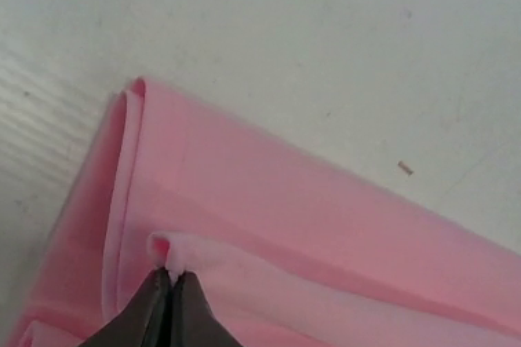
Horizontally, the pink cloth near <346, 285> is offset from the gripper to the right.
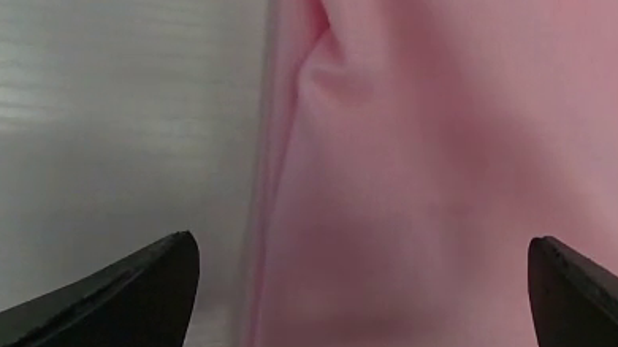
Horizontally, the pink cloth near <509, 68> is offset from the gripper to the right.
